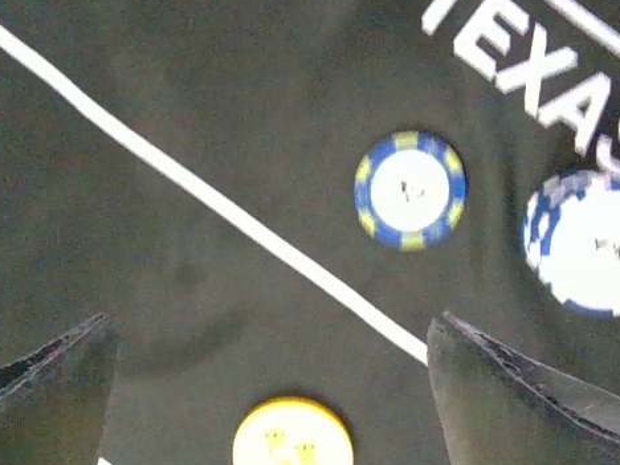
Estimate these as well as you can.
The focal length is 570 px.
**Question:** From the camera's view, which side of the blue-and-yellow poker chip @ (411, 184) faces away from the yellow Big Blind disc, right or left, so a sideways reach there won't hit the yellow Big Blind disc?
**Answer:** right

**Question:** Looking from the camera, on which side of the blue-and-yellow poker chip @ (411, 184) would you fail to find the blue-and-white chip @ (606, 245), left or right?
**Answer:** left

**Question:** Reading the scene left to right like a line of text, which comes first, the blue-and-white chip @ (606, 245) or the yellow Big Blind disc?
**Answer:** the yellow Big Blind disc

